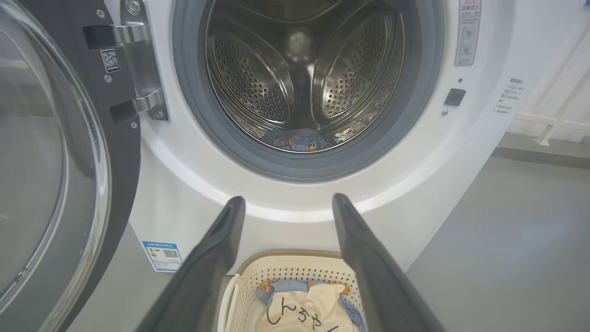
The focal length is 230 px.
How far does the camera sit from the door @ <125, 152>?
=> 24.7 cm
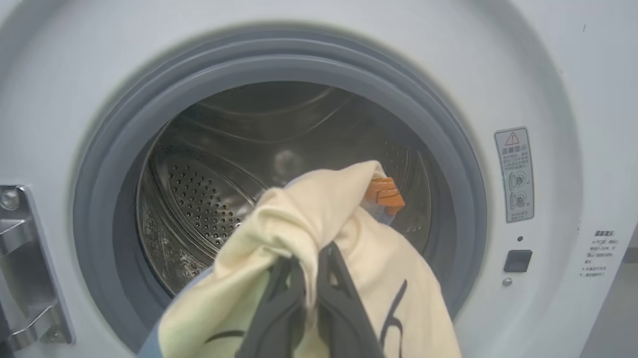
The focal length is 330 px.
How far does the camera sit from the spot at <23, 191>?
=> 21.2 cm
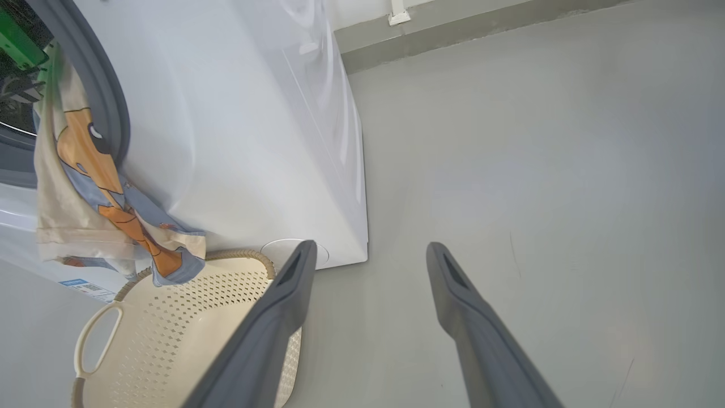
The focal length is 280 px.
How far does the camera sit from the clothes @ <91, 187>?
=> 29.2 cm
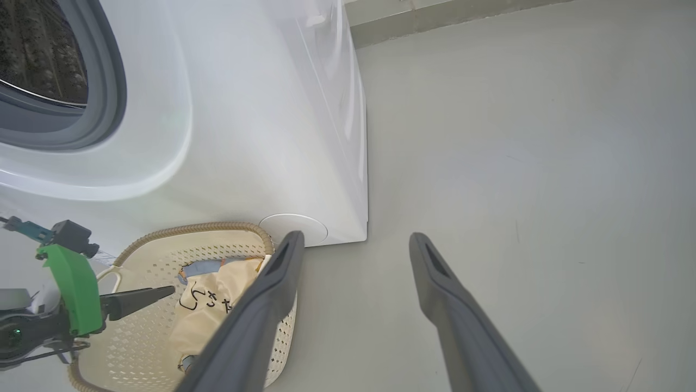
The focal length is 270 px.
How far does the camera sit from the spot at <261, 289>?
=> 6.8 cm
